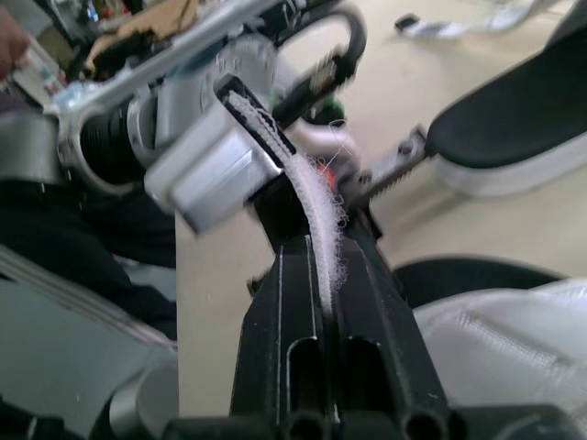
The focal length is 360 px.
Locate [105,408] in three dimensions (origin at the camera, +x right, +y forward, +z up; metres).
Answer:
(-0.205, 0.385, -0.201)

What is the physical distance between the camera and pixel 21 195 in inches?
9.85

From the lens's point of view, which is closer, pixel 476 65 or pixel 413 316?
pixel 413 316

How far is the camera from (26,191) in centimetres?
24.8

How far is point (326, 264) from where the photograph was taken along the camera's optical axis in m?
0.072

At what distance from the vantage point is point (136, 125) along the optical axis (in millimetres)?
223

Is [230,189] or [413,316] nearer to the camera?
[413,316]

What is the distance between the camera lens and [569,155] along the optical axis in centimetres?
19.9

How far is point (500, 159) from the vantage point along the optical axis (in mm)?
200

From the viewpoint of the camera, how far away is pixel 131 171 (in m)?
0.252

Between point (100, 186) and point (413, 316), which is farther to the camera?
point (100, 186)

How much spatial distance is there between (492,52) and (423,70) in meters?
0.059

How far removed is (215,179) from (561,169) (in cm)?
20.1

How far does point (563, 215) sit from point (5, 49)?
847mm

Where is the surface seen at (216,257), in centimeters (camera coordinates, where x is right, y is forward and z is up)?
(-6.0, 27.8, -2.6)

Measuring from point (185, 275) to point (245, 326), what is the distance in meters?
0.226

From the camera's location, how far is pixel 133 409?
0.331 metres
